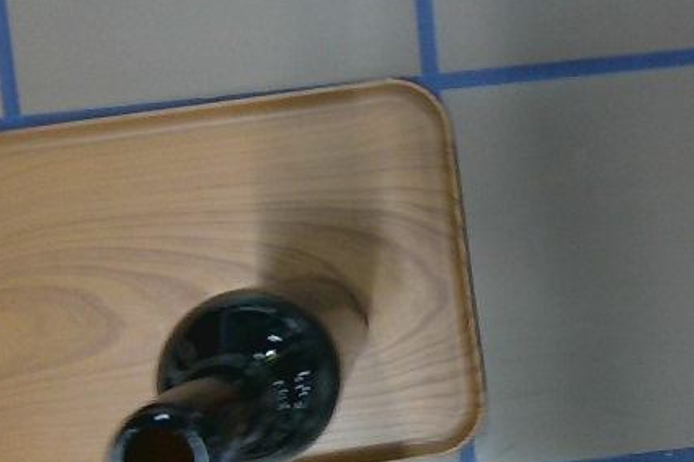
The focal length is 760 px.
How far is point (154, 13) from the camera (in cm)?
44.7
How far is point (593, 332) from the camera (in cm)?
47.0
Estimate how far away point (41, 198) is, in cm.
45.2
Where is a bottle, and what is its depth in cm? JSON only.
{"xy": [250, 368], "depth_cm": 31.7}
